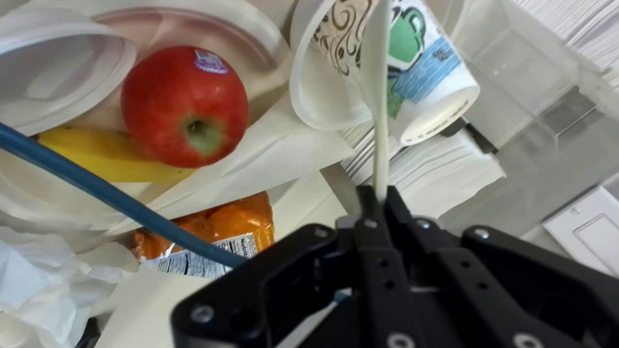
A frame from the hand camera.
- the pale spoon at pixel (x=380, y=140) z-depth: 153 millimeters
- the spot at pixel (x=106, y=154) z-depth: 232 millimeters
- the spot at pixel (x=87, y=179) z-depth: 155 millimeters
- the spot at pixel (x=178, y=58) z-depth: 202 millimeters
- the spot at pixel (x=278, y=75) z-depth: 274 millimeters
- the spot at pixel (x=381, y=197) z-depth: 160 millimeters
